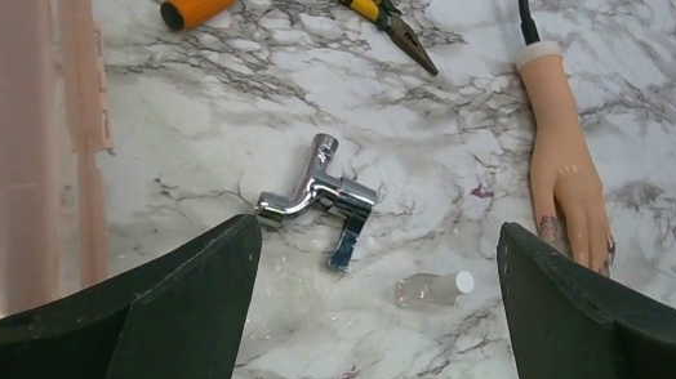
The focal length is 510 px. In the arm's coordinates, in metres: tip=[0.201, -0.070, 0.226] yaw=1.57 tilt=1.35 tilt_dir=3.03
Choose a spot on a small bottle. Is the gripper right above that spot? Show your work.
Small bottle: at (422, 290)
Spot straight below the gripper: (226, 330)
Gap right in the picture ≈ 0.126 m
Gap up in the picture ≈ 0.033 m
Picture right, in the arm's axes = (cos(yaw), sin(yaw)) = (cos(1.57), sin(1.57)) = (0.001, 1.000)
Picture up, in the arm's axes = (-sin(yaw), cos(yaw)) = (-1.000, 0.001)
Move = gap right · picture right + gap up · picture up = 0.126 · (0.001, 1.000) + 0.033 · (-1.000, 0.001) = (-0.033, 0.126) m
New position = tip + move = (0.201, -0.070) + (-0.033, 0.126) = (0.168, 0.056) m
Length of the move = √((-0.033)² + 0.126²) = 0.130 m
Lined up (within 0.02 m)? 0.130 ≥ 0.02, so no
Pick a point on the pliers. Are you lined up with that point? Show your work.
Pliers: at (376, 7)
Spot straight below the gripper: (226, 330)
Gap right in the picture ≈ 0.089 m
Gap up in the picture ≈ 0.293 m
Picture right, in the arm's axes = (cos(yaw), sin(yaw)) = (cos(1.57), sin(1.57)) = (0.001, 1.000)
Picture up, in the arm's axes = (-sin(yaw), cos(yaw)) = (-1.000, 0.001)
Move = gap right · picture right + gap up · picture up = 0.089 · (0.001, 1.000) + 0.293 · (-1.000, 0.001) = (-0.293, 0.089) m
New position = tip + move = (0.201, -0.070) + (-0.293, 0.089) = (-0.092, 0.019) m
Length of the move = √((-0.293)² + 0.089²) = 0.306 m
Lined up (within 0.02 m)? 0.306 ≥ 0.02, so no
